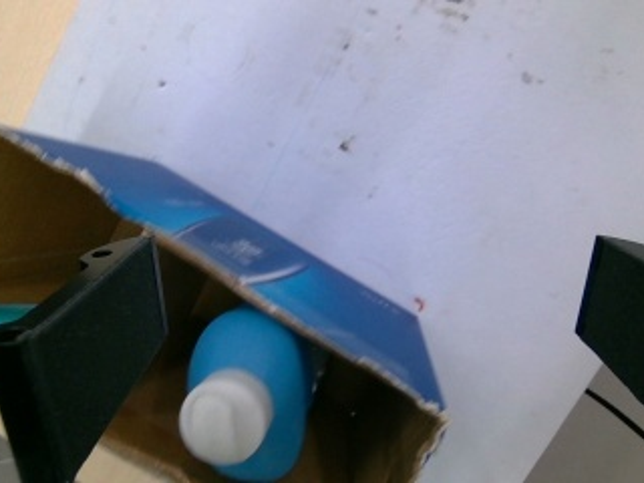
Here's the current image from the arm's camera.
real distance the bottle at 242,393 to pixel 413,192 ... 222 mm
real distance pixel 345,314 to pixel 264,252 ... 63 mm
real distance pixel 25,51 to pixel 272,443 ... 401 mm
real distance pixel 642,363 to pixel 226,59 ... 340 mm
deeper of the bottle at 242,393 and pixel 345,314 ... pixel 345,314
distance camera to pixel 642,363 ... 80 mm
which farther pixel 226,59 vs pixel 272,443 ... pixel 226,59
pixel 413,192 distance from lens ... 337 mm
